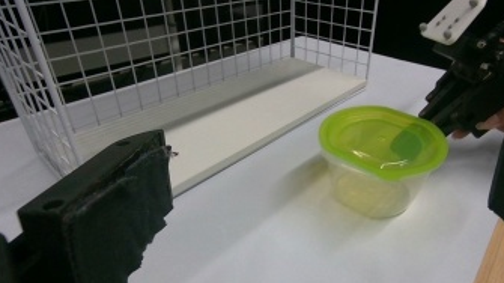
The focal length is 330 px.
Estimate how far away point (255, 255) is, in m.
0.238
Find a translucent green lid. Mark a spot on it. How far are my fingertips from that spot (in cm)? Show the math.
Where the fingertips would meet: pixel (329, 151), depth ≈ 11.2 cm
Translucent green lid: pixel (382, 140), depth ≈ 29.1 cm
Ahead = object depth − fingertip depth = 29.1 − 11.2 = 17.9 cm
Right of the fingertips ≈ 6.5 cm
Down from the fingertips ≈ 0.1 cm
Straight-line distance = √(ahead² + right² + down²) = √(17.9² + 6.5² + 0.1²) = 19.0 cm
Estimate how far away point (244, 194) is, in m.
0.294
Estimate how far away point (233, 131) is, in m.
0.365
